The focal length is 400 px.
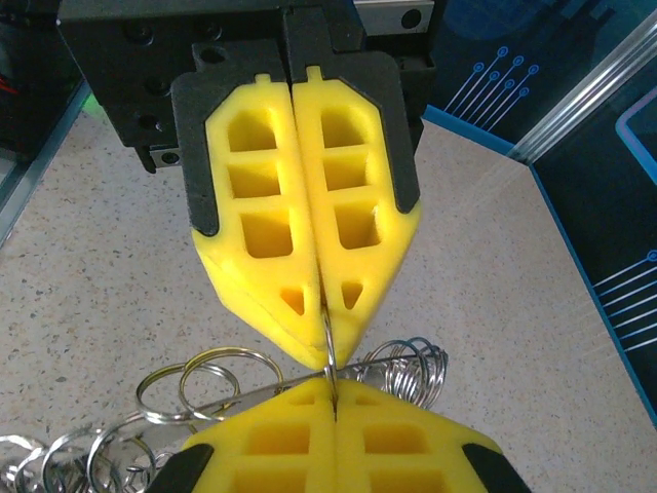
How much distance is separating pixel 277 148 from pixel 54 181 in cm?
31.0

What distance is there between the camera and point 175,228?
0.34m

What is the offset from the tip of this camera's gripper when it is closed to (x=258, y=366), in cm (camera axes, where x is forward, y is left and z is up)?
(21.5, 5.7, -5.4)

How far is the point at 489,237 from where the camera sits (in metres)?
0.57

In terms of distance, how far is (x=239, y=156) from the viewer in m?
0.09

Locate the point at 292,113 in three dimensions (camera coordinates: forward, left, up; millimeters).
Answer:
(92, 9, 32)

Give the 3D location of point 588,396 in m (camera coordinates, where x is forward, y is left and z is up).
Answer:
(0.470, -0.306, -0.173)

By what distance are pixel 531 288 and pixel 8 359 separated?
559 millimetres

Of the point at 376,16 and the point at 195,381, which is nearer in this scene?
the point at 376,16

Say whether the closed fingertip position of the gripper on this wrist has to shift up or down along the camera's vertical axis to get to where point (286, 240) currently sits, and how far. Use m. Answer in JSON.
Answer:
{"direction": "up", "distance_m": 0.037}

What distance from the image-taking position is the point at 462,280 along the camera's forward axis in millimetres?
485

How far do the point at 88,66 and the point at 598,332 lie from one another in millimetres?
660

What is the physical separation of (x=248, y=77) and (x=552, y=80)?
0.81m

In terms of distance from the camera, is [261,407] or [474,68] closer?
[261,407]

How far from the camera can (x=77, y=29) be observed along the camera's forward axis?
92 mm

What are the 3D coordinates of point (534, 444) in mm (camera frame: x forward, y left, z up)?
(390, -200, -190)

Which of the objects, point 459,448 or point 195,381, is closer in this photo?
point 459,448

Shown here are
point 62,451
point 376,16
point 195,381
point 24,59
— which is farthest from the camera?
point 24,59

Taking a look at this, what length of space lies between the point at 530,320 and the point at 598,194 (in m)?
0.34

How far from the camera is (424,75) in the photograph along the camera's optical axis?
12.9 centimetres

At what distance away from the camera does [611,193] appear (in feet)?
2.19

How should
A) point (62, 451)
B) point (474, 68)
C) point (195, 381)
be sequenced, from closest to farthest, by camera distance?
point (62, 451), point (195, 381), point (474, 68)

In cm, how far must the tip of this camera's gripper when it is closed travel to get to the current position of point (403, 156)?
5.9

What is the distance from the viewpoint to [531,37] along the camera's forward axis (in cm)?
66.6

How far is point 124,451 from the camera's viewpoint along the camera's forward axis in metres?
0.23

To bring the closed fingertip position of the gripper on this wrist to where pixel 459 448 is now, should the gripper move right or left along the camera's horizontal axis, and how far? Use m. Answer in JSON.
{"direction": "right", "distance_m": 0.018}

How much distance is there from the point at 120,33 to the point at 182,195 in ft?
0.94
